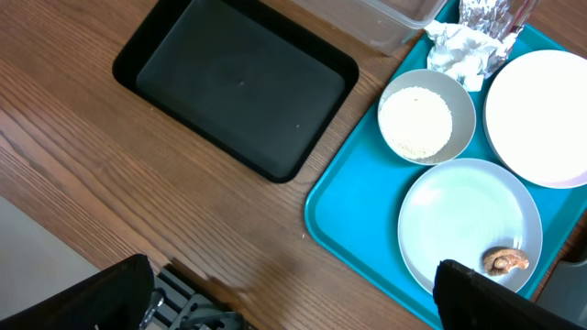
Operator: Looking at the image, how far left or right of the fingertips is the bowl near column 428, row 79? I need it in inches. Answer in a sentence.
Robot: Laterally, the bowl near column 428, row 79 lies away from the gripper tips by 6.8 inches right.
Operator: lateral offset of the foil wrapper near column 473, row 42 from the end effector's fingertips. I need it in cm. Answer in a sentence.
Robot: To line the gripper up with the foil wrapper near column 473, row 42, it needs to move 22.7 centimetres right.
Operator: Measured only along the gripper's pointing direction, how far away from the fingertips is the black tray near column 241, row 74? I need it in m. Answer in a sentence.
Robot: The approach-axis offset between the TCP and the black tray near column 241, row 74 is 0.351 metres.
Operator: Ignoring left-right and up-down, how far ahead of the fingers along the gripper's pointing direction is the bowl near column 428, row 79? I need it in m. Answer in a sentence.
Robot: The fingertips would come level with the bowl near column 428, row 79 after a forward move of 0.320 metres.
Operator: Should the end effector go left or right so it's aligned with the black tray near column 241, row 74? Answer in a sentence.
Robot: The black tray near column 241, row 74 lies to the gripper's left.
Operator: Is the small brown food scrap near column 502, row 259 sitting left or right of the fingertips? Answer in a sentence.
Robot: With the gripper as reference, the small brown food scrap near column 502, row 259 sits to the right.
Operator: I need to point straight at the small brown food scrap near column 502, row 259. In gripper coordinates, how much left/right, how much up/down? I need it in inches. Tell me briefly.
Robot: The gripper should go 10.3 inches right and 7.8 inches down.
